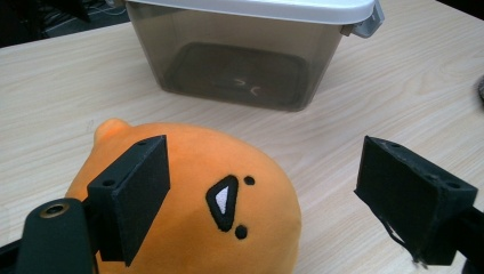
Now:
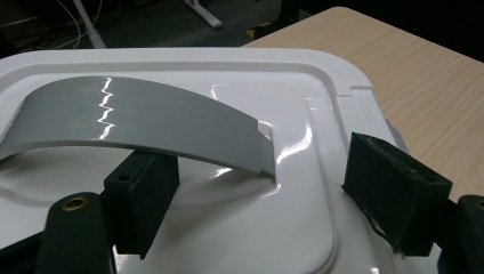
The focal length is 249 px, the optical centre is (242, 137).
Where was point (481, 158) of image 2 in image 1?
[450, 62]
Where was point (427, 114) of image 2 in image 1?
[420, 38]
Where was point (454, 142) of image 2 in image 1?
[435, 53]
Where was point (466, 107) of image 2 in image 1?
[450, 38]
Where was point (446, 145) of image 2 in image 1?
[429, 54]
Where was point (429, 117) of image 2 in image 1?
[421, 39]
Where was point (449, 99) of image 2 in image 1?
[439, 33]
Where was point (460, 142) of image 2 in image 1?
[439, 54]
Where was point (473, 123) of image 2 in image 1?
[452, 46]
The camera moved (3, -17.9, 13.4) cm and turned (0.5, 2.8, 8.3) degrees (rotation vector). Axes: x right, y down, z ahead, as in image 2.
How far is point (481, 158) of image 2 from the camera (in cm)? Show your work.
In image 1: (450, 62)
Lens distortion: small
Without the rotation = (450, 62) rotated by (-0.5, -2.8, -8.3) degrees = (417, 40)
Disparity in y = 40 − 158 = -118 px
Pixels from centre = 40 − 137 = -97 px
Depth = (focal length × move down − pixels from centre × move ahead) / disparity = (249 × (-17.9) − (-97) × 13.4) / (-118) = (-4457.1 − (-1299.8)) / (-118) = -3157.3 / (-118) = 26.8 cm
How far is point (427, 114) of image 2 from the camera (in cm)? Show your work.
In image 1: (420, 38)
Lens distortion: small
Without the rotation = (420, 38) rotated by (-0.5, -2.8, -8.3) degrees = (386, 21)
Disparity in y = 21 − 114 = -93 px
Pixels from centre = 21 − 137 = -116 px
Depth = (focal length × move down − pixels from centre × move ahead) / disparity = (249 × (-17.9) − (-116) × 13.4) / (-93) = (-4457.1 − (-1554.4)) / (-93) = -2902.7 / (-93) = 31.2 cm
